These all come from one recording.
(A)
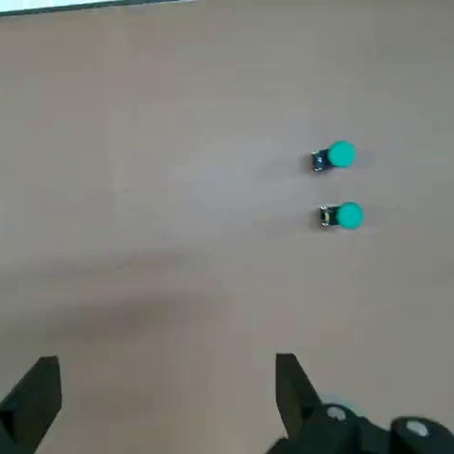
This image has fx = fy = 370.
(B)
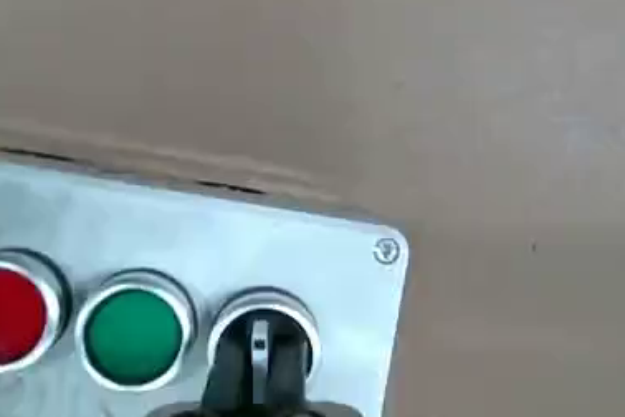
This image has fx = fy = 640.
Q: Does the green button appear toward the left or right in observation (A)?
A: Right.
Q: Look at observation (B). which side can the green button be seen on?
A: Left.
